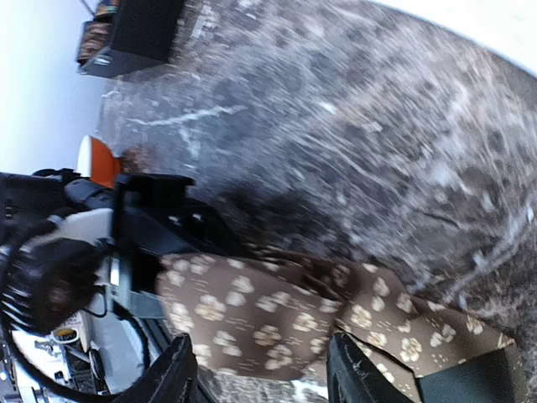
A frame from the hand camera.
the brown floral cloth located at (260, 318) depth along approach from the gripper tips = 1.4cm.
